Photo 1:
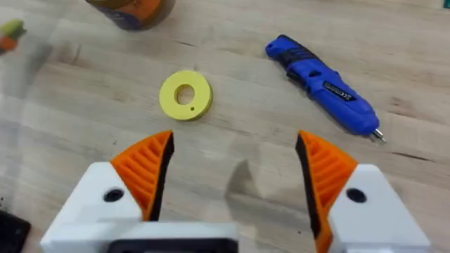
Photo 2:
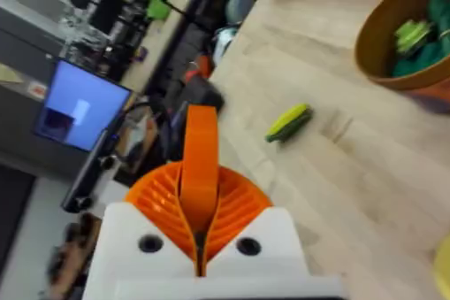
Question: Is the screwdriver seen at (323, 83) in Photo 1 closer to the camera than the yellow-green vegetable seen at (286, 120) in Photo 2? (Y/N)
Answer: Y.

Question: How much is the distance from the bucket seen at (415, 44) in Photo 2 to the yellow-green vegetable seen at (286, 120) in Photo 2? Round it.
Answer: ~22 cm.

